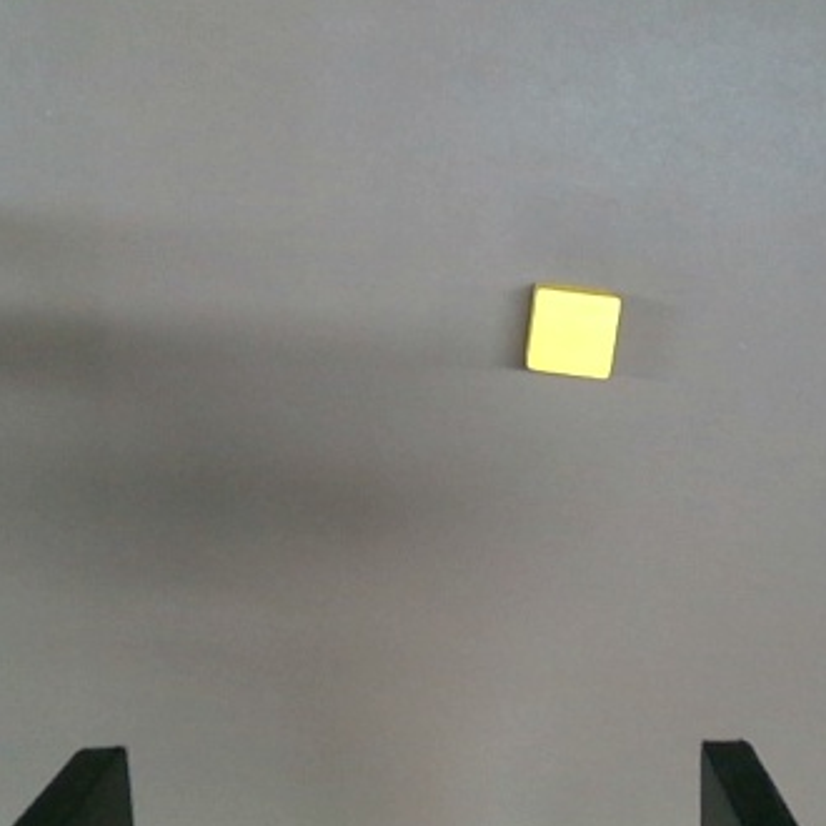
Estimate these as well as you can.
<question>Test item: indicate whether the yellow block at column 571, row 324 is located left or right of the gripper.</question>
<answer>Right for the yellow block at column 571, row 324.</answer>
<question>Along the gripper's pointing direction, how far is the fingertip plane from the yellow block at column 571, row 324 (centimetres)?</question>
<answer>41.5 cm or so.</answer>
